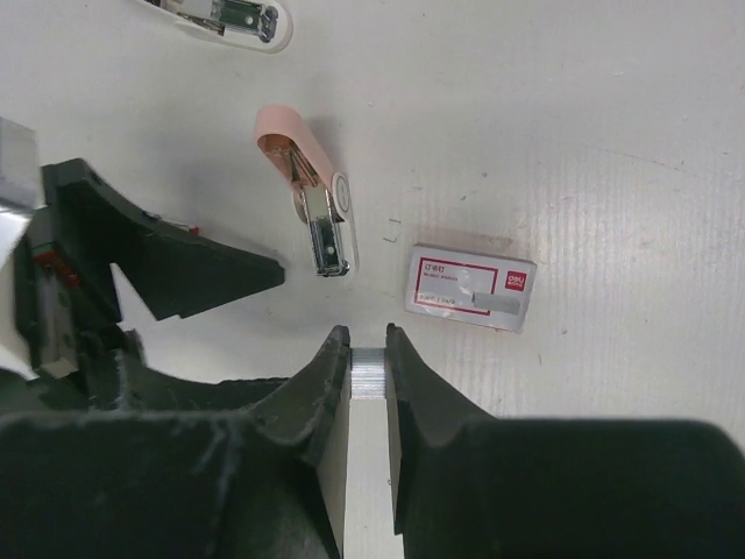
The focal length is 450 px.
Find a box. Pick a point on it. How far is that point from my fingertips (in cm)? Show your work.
Where the fingertips would meet: pixel (369, 336), depth ≈ 14.9 cm
Box: pixel (482, 290), depth ≈ 24.9 cm
Ahead = object depth - fingertip depth = 24.9 - 14.9 = 10.0 cm
Right of the fingertips ≈ 6.1 cm
Down from the fingertips ≈ -1.3 cm
Distance = sqrt(ahead^2 + right^2 + down^2) = sqrt(10.0^2 + 6.1^2 + (-1.3)^2) = 11.8 cm
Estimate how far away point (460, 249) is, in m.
0.258
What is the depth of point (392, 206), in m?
0.266
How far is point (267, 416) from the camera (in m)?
0.077
